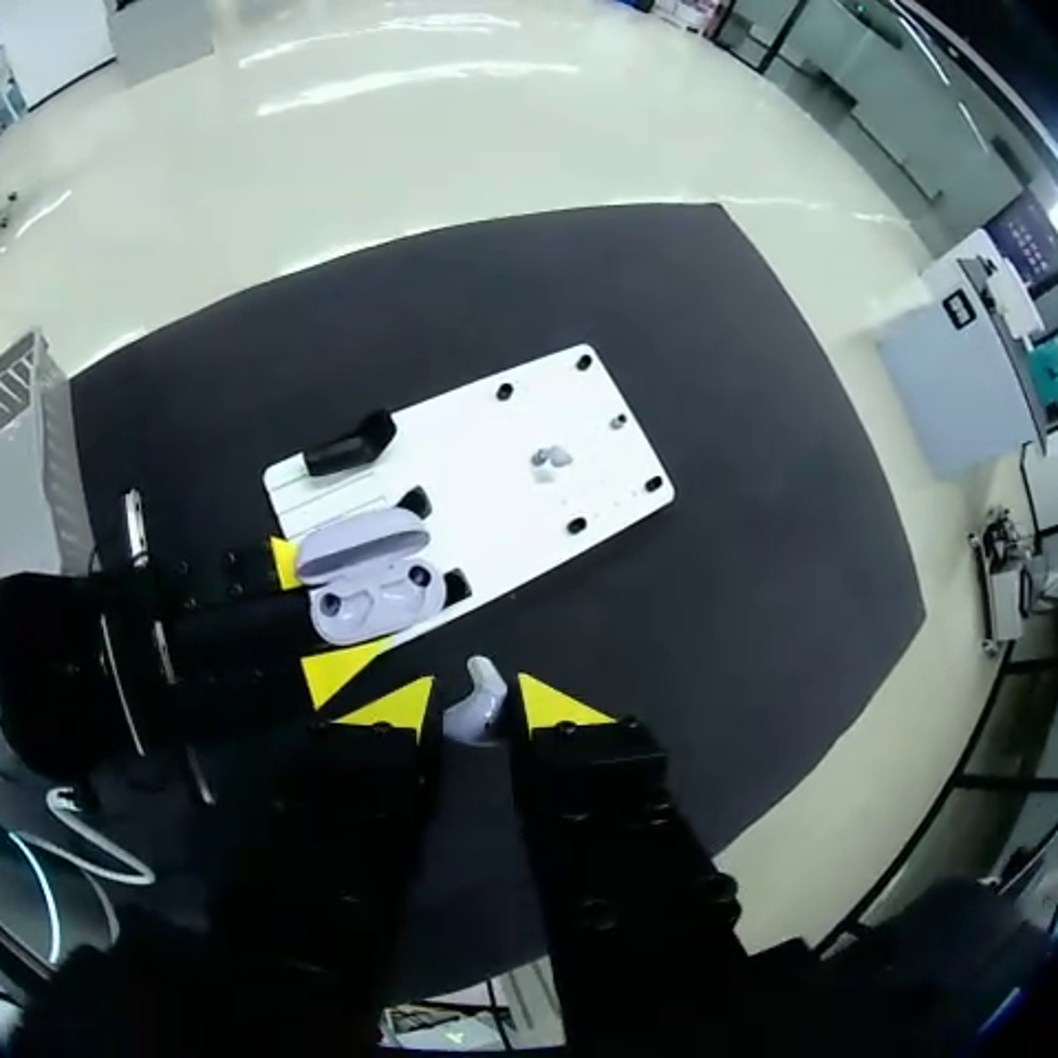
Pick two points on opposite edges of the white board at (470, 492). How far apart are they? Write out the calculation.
True size ≈ 15.9 cm
Edges: (428, 401), (515, 589)
Apparent size = √((515 - 428)² + (589 - 401)²) = 207 px
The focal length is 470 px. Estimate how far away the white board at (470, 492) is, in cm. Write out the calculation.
Depth = focal length · true size / apparent size = 470 · 15.9 / 207 = 36.1 cm
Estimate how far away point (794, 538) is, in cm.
40.0
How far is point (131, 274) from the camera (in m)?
0.340
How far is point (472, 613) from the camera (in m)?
0.328
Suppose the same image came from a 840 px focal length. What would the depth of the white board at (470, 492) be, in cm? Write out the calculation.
Depth = focal length · true size / apparent size = 840 · 15.9 / 207 = 64.5 cm
